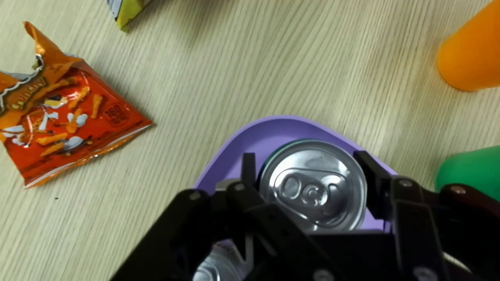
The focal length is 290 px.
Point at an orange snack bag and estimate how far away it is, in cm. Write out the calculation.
Position in the image: (52, 137)
Edge pixels: (11, 157), (91, 69)
Span in the image = √((91 − 11)² + (157 − 69)²) = 119 px
Actual span ≈ 9.5 cm
Depth = focal length × actual span ÷ span in the image = 290 × 9.5 ÷ 119 = 23.2 cm
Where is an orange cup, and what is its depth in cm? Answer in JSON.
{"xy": [469, 50], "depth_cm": 23.2}
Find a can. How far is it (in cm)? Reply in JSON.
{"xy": [311, 176], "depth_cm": 14.5}
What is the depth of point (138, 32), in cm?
27.3
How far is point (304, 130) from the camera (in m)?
0.253
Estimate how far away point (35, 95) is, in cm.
21.0
